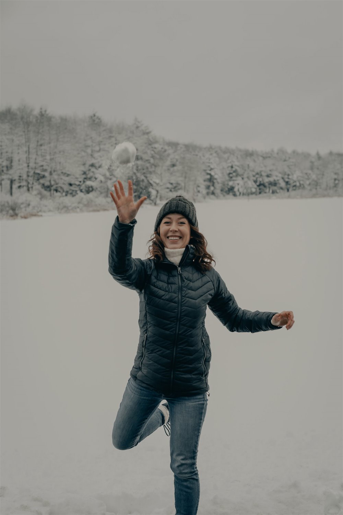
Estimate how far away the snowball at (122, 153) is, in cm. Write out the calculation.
Endpoints: (112, 153), (136, 153)
Physical size ≈ 15.7 cm
Size in the image = 136 - 112 = 24 px
Focal length ≈ 410 px
Depth = focal length * physical size / size in the image = 410 * 15.7 / 24 = 268.2 cm
